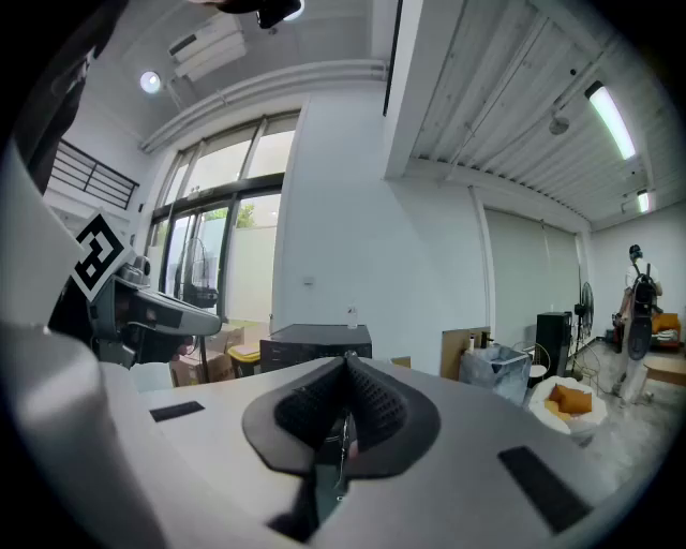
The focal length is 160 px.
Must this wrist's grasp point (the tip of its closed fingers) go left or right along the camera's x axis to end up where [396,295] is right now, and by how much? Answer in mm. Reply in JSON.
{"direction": "right", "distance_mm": 504}

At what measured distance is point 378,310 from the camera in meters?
1.559

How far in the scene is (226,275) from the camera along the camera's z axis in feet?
6.594

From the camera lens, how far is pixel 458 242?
163.9cm

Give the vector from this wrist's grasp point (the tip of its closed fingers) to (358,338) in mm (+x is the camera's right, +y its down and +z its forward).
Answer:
(77, 326, 793)

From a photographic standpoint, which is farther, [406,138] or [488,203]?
[488,203]

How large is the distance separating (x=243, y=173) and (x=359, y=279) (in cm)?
253.7

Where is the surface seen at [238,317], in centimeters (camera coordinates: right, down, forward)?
(-147.8, 61.5, 193.7)

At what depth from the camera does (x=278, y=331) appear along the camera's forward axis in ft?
3.371

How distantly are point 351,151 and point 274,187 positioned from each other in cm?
117.9

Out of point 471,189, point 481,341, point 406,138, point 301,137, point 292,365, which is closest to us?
point 292,365

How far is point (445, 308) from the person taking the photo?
1537 millimetres

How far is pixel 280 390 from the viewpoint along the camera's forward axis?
6.4 cm

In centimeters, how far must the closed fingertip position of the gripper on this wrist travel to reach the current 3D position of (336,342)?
77.1

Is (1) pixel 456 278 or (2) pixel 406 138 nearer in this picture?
(2) pixel 406 138

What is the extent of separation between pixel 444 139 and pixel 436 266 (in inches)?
57.03

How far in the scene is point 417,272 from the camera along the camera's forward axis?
1.598m

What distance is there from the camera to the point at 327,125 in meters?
1.949

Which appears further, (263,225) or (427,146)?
(263,225)

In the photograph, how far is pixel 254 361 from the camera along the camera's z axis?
121.8 cm

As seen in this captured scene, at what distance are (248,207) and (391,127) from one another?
2198mm

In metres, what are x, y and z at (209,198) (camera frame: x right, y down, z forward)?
(-2.264, -1.229, 2.064)

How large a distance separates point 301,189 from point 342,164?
602mm

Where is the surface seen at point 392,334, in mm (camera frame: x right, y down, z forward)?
(462, 607, 1522)

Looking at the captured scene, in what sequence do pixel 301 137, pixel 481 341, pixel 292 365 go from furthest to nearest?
pixel 301 137 → pixel 481 341 → pixel 292 365

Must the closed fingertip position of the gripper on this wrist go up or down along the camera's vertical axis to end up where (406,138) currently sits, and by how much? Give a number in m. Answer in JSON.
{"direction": "up", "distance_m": 1.268}

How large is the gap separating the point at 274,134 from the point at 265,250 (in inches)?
90.43
